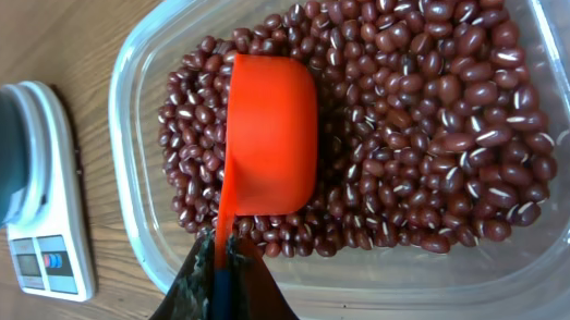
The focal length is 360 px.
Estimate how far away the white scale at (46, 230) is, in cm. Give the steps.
Real size ≈ 21.2 cm
Edge pixels: (23, 82), (57, 297)
Size in pixels = √((57 − 23)² + (297 − 82)²) = 218 px
Depth = focal length × real size ÷ size in pixels = 360 × 21.2 ÷ 218 = 35.0 cm
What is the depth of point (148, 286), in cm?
26.8
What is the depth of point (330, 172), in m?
0.131
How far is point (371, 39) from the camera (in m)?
0.118
